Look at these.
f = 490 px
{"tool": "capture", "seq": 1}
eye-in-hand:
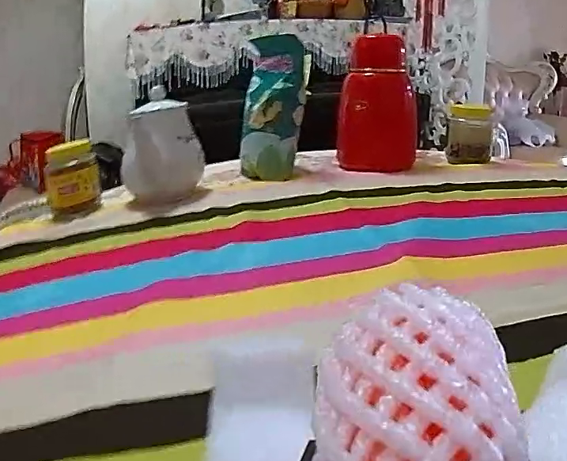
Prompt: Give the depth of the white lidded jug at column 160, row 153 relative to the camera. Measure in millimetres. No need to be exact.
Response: Depth: 669 mm.

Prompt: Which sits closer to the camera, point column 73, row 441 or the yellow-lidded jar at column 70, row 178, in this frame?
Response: That would be point column 73, row 441.

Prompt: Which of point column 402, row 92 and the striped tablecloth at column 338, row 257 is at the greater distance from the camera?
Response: Point column 402, row 92 is more distant.

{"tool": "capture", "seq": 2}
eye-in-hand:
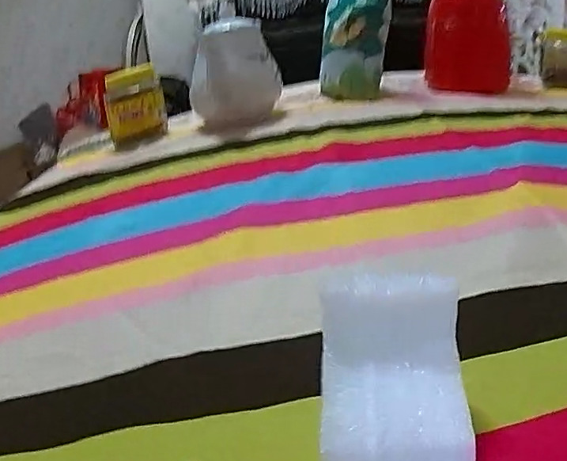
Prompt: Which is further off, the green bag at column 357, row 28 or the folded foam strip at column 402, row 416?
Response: It would be the green bag.

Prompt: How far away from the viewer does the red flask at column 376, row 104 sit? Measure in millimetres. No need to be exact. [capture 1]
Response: It's 782 mm away.

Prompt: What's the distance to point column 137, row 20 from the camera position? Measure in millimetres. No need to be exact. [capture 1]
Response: About 2434 mm from the camera.

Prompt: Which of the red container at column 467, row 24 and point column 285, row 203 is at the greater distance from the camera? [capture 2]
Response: It's the red container at column 467, row 24.

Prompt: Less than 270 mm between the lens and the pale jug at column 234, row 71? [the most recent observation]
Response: no

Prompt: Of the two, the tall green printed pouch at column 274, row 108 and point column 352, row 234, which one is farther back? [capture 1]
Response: The tall green printed pouch at column 274, row 108.

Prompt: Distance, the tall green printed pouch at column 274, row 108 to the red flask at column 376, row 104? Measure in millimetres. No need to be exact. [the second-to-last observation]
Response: roughly 166 mm

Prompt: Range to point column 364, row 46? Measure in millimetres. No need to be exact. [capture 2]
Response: Close to 676 mm.

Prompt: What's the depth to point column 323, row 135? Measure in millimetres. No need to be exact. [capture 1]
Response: It's roughly 2475 mm from the lens.

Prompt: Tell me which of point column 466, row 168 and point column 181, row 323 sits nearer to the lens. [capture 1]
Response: The nearer one is point column 181, row 323.

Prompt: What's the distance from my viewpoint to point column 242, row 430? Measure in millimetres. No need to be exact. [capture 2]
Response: Estimated at 197 mm.

